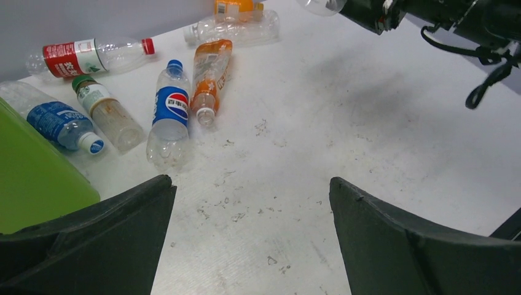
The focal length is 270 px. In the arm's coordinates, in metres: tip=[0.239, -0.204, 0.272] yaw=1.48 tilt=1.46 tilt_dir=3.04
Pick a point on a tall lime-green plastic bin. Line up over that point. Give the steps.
Tall lime-green plastic bin: pixel (46, 190)
Spot straight below the gripper: (246, 264)
Gap right in the picture ≈ -0.235 m
Gap up in the picture ≈ 0.058 m
Picture right, in the arm's axes = (cos(yaw), sin(yaw)) = (cos(1.48), sin(1.48)) = (0.091, 0.996)
Picture up, in the arm's axes = (-sin(yaw), cos(yaw)) = (-0.996, 0.091)
Move = gap right × picture right + gap up × picture up = -0.235 × (0.091, 0.996) + 0.058 × (-0.996, 0.091) = (-0.079, -0.229) m
New position = tip + move = (0.239, -0.204) + (-0.079, -0.229) = (0.160, -0.433) m
Distance to move = √((-0.079)² + (-0.229)²) = 0.242 m
Already lined up (within 0.02 m)? 0.242 ≥ 0.02, so no
